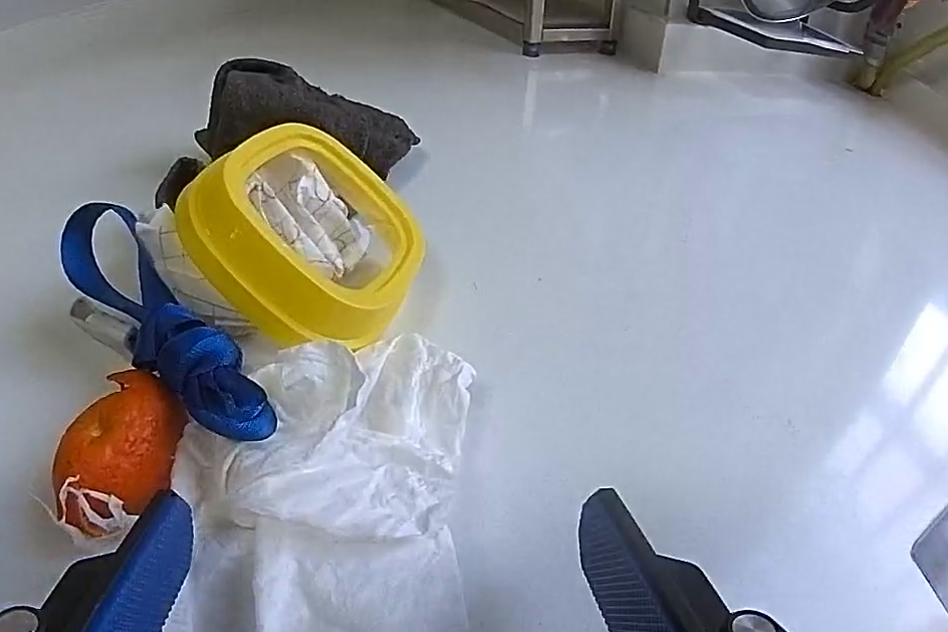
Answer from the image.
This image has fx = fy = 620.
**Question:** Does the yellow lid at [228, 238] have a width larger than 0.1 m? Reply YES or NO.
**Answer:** NO

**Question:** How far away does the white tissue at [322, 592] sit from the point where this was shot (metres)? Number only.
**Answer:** 0.113

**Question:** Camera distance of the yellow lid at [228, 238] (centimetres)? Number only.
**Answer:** 15.0

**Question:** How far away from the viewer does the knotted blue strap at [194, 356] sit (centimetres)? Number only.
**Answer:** 14.1

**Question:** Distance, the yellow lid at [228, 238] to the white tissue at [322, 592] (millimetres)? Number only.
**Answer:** 88

